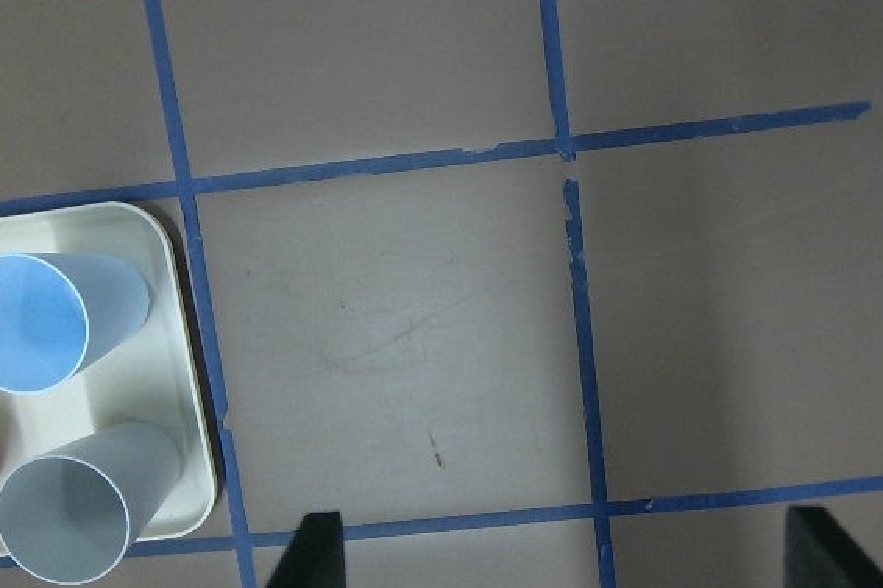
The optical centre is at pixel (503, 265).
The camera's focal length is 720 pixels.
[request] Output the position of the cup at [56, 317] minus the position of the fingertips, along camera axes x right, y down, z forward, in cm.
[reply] (-29.0, -2.5, 28.9)
